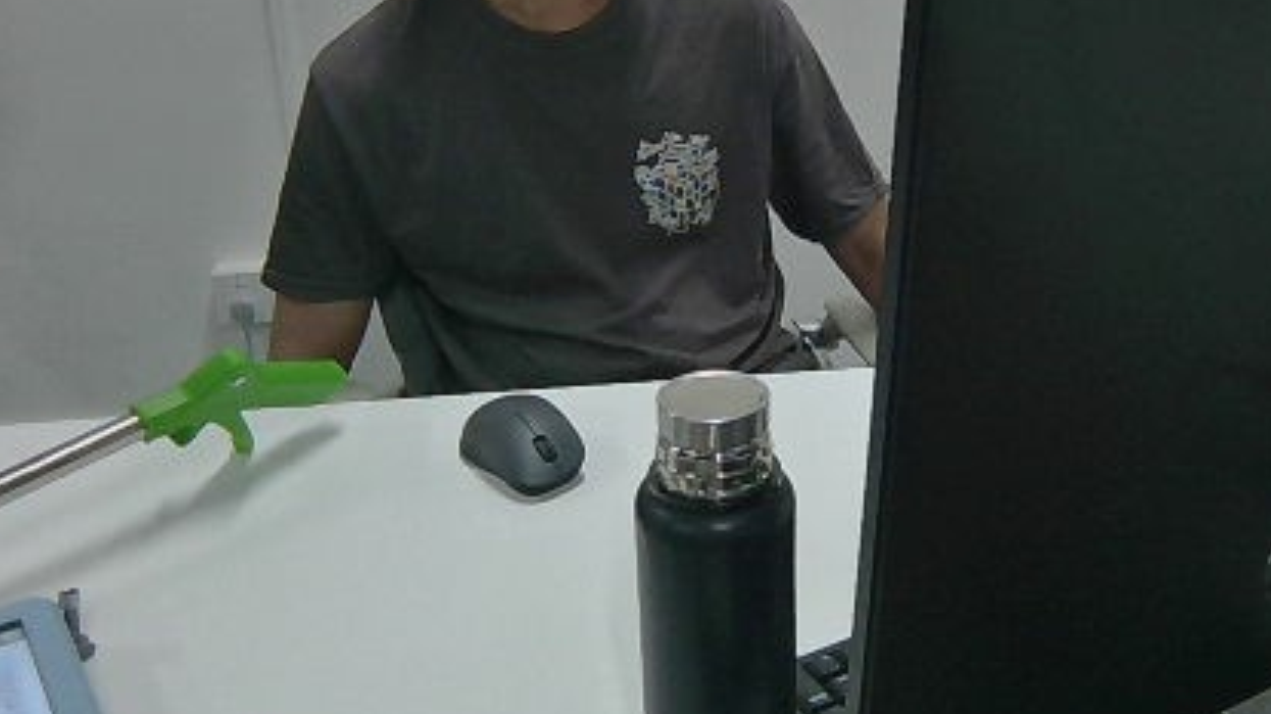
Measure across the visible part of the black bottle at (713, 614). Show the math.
Real size ≈ 6.5 cm
Endpoints: (641, 614), (791, 614)
Size in the image = 791 − 641 = 150 px
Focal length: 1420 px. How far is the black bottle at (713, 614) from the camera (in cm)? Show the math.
Distance = focal length × real size / size in the image = 1420 × 6.5 / 150 = 61.5 cm
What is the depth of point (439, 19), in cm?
124.9
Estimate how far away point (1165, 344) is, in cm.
44.7
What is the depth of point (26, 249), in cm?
216.9
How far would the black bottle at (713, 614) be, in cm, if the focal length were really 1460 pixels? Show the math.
Distance = focal length × real size / size in the image = 1460 × 6.5 / 150 = 63.3 cm
